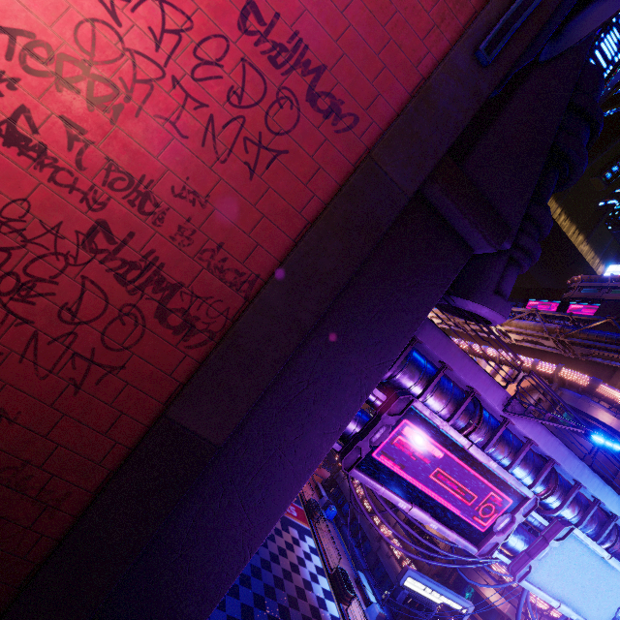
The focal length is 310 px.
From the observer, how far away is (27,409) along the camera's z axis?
528cm

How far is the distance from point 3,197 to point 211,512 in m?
7.35

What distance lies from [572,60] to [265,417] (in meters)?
13.1

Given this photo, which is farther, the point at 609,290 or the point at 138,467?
the point at 609,290

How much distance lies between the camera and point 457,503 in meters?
10.6

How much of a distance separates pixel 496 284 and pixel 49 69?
1128 centimetres

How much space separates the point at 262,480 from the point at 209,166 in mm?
6997

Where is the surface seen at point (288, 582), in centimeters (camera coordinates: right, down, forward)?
(-142, 1776, 2019)

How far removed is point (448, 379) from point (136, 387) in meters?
9.51

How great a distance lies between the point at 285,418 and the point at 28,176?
260 inches

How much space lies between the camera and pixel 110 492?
5469 mm

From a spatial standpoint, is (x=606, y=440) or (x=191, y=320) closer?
(x=191, y=320)

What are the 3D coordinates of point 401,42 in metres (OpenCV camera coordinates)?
(1.88, -5.51, 6.38)

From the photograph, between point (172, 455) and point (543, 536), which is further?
point (543, 536)

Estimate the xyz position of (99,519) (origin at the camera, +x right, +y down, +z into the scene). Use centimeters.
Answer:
(-371, 369, 546)

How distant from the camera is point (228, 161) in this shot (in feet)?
18.8

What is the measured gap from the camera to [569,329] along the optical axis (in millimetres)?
21141

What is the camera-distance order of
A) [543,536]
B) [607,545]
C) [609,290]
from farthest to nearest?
[609,290] > [607,545] > [543,536]

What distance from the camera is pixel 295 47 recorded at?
5844 mm

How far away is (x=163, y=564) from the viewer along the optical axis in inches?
276

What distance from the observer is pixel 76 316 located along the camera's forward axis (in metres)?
5.33

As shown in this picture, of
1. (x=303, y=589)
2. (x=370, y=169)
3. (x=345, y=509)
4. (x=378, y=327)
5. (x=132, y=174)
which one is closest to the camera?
(x=132, y=174)

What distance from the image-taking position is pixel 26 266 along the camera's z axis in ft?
16.6
